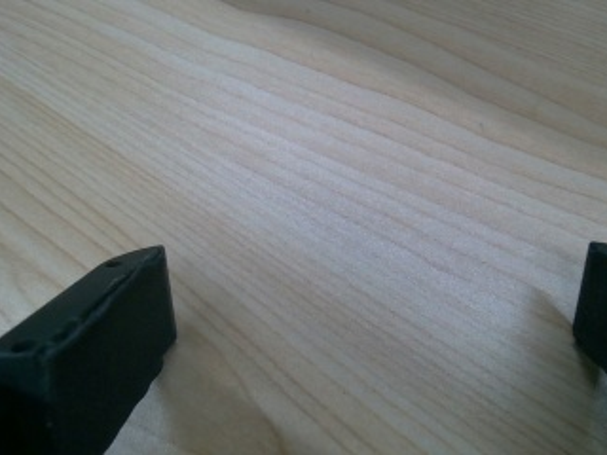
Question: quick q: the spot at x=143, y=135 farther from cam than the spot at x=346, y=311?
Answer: yes

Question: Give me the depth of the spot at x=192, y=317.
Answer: ~10 cm

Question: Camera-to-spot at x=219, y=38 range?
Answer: ~14 cm

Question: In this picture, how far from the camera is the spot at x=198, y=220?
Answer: ~11 cm

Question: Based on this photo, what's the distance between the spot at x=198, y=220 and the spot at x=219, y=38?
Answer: ~7 cm

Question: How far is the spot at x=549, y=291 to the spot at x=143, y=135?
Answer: ~12 cm

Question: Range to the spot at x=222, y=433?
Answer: ~9 cm

